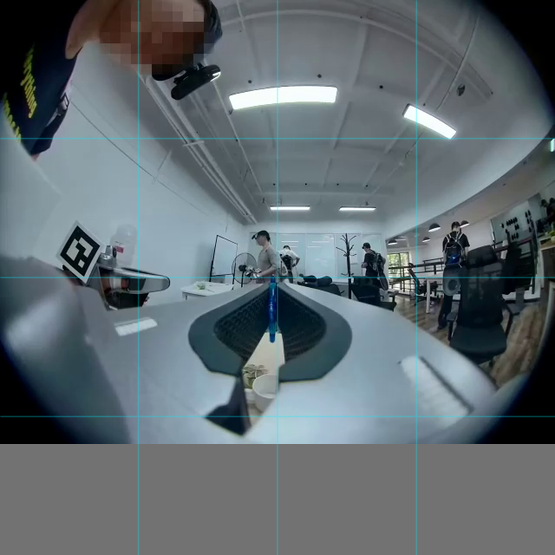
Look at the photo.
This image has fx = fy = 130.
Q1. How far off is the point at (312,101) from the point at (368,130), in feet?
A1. 6.4ft

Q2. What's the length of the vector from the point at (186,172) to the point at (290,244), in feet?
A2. 12.8ft

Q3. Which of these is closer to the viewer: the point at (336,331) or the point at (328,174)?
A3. the point at (336,331)

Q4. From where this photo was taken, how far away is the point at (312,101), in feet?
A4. 3.7ft

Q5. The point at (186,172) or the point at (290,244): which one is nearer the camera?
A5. the point at (186,172)

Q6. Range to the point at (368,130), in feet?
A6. 7.1ft

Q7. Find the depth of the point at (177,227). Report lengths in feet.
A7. 6.6ft

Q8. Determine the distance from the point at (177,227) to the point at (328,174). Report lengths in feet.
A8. 13.2ft

